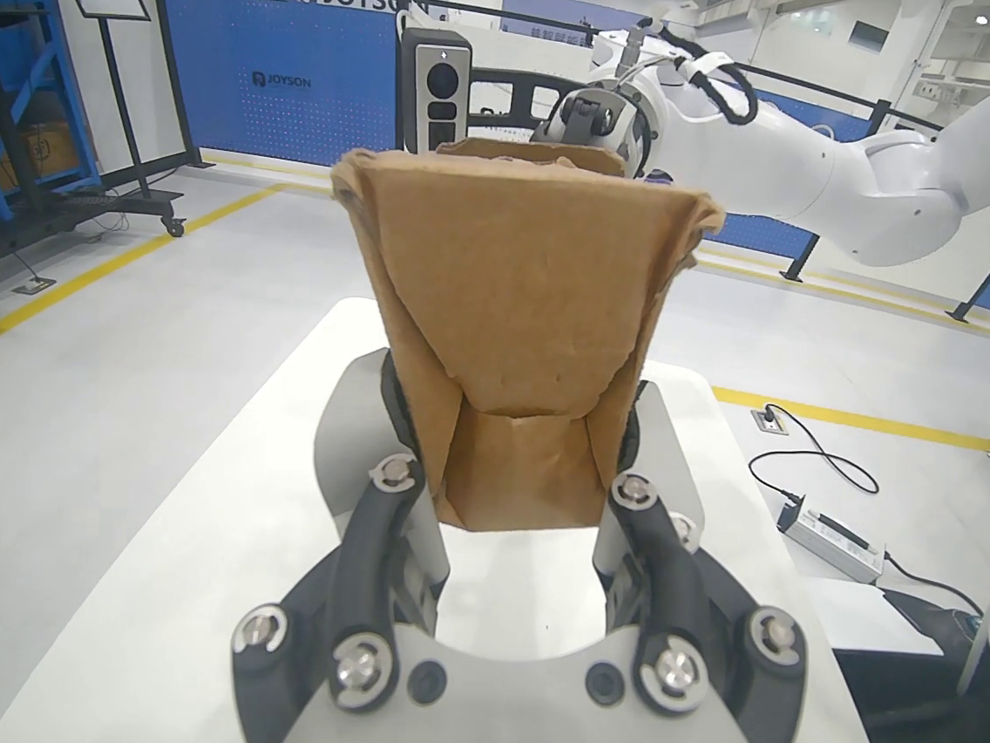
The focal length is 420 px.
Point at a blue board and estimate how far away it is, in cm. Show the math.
Pixel: (280, 79)
Opposite edges: (274, 156), (288, 2)
Size in the image = √((288 − 274)² + (156 − 2)²) = 155 px
Real size ≈ 91.0 cm
Distance = focal length × real size ÷ size in the image = 420 × 91.0 ÷ 155 = 246.6 cm
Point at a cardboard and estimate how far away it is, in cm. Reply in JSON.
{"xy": [520, 284], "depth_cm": 8.7}
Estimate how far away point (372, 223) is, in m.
0.079
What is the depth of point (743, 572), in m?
0.398
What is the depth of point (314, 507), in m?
0.363
